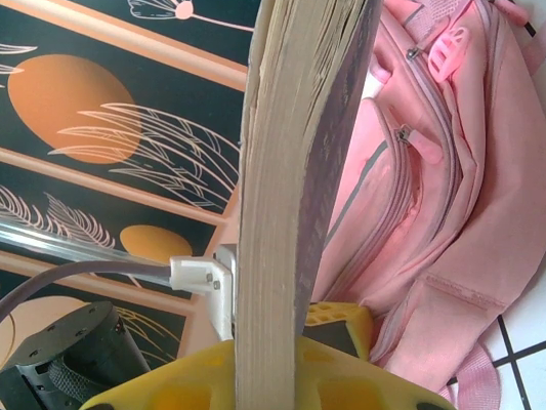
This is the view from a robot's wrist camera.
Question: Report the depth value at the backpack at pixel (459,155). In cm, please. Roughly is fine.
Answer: 27 centimeters

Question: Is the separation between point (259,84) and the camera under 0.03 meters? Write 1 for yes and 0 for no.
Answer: 0

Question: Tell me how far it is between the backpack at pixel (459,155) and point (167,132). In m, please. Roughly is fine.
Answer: 0.54 meters

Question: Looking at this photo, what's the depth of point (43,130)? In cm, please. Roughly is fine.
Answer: 72 centimeters

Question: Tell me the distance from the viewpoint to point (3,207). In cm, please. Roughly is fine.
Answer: 91 centimeters

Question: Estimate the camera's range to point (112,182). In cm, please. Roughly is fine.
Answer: 81 centimeters

